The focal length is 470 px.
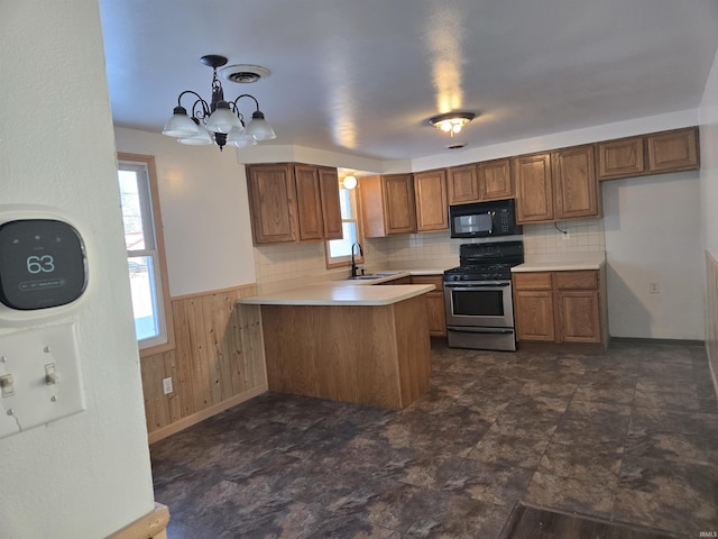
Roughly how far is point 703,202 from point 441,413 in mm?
2939

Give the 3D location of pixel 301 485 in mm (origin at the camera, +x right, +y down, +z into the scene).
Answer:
(-321, 1200, 2592)

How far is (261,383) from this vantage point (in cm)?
430

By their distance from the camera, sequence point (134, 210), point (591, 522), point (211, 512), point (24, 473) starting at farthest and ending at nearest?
1. point (134, 210)
2. point (211, 512)
3. point (591, 522)
4. point (24, 473)

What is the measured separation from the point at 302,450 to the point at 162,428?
1.15m

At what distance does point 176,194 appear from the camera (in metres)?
3.58

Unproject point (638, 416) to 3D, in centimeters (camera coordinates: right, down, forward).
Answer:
(187, 98, 312)

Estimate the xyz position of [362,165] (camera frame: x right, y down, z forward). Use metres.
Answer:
(0.05, -1.20, 5.40)

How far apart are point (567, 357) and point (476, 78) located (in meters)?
3.00

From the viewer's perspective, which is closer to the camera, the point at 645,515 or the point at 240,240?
the point at 645,515

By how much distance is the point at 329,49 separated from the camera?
2283mm

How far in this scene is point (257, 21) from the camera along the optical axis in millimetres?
1950

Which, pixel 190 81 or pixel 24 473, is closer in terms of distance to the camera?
pixel 24 473

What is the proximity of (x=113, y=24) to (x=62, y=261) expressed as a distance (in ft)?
5.77

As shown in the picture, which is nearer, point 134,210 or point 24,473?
point 24,473

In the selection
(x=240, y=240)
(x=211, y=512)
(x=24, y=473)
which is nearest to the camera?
(x=24, y=473)

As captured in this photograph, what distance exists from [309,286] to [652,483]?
127 inches

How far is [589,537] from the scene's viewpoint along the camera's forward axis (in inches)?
66.2

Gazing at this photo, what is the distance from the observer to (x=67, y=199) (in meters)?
0.56

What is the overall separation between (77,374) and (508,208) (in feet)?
16.7

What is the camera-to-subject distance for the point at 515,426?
123 inches

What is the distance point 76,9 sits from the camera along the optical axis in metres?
0.58

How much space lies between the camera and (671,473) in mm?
2395
